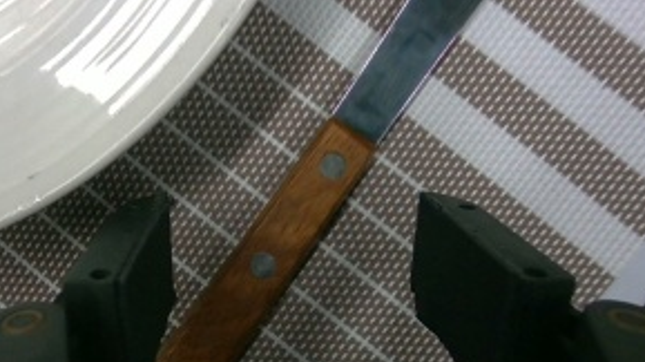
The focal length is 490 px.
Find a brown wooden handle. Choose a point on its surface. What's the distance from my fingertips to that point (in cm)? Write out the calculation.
Where the fingertips would meet: at (296, 226), depth ≈ 11.4 cm
Brown wooden handle: at (204, 349), depth ≈ 11.1 cm
Ahead = object depth − fingertip depth = 11.1 − 11.4 = -0.3 cm
Right of the fingertips ≈ -2.1 cm
Down from the fingertips ≈ 2.8 cm
Straight-line distance = √(ahead² + right² + down²) = √((-0.3)² + (-2.1)² + 2.8²) = 3.5 cm
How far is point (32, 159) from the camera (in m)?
0.094
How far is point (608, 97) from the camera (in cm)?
11.6
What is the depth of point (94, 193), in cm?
12.7
